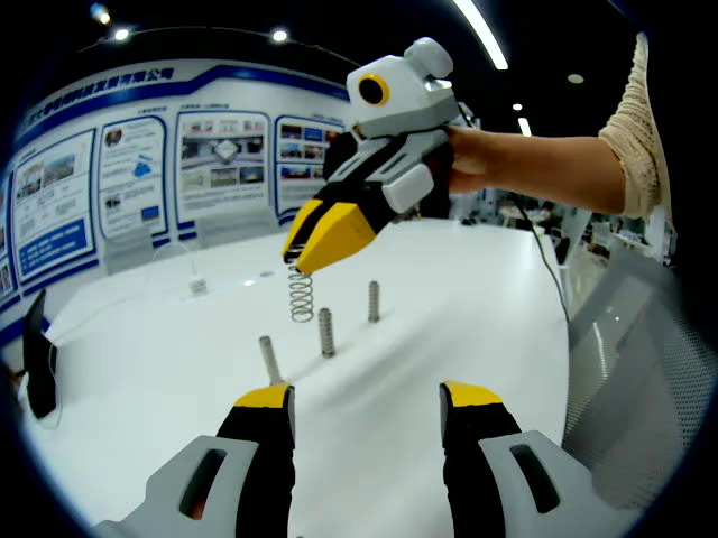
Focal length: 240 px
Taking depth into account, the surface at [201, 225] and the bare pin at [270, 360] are 100.3 cm apart.
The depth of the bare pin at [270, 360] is 19.3 cm.
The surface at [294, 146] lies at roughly 216.8 cm from the camera.
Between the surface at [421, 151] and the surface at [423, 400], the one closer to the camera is the surface at [421, 151].
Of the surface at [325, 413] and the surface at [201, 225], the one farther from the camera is the surface at [201, 225].
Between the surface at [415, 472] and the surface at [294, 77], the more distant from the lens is the surface at [294, 77].
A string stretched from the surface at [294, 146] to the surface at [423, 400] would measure 258.0 cm.
